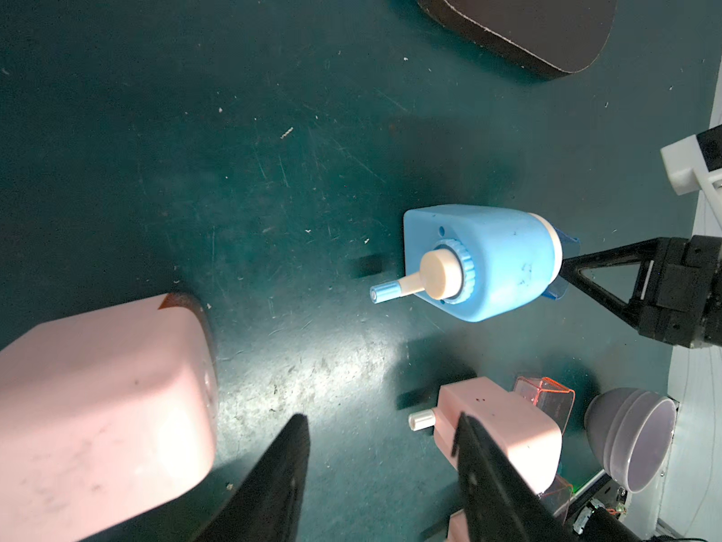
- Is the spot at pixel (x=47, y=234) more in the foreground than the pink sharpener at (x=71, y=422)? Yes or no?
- no
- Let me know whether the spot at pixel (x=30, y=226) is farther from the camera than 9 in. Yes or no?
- no
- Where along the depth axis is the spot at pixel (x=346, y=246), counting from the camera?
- 19.9 cm
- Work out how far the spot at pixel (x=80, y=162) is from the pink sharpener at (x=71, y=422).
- 10.5 cm
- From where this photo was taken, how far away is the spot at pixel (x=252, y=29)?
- 15.5 cm
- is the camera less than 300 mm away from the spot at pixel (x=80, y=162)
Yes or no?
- yes
